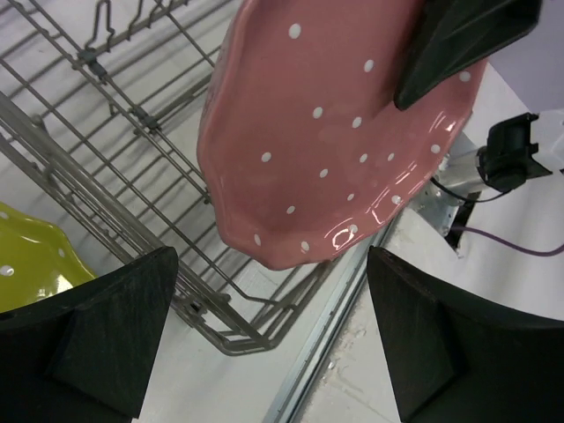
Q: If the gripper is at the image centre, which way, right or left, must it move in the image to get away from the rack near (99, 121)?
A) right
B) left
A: A
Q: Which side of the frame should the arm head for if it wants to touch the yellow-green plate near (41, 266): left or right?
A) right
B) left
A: B
